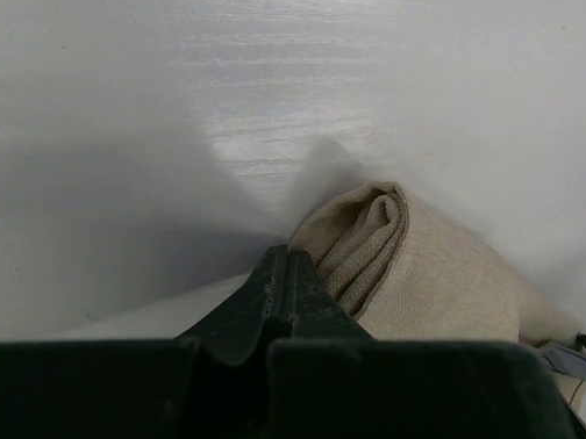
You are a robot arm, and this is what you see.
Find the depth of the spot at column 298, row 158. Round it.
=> 5 in.
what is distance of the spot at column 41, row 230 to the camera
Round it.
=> 4 in.
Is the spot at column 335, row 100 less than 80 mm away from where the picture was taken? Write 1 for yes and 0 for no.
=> 0
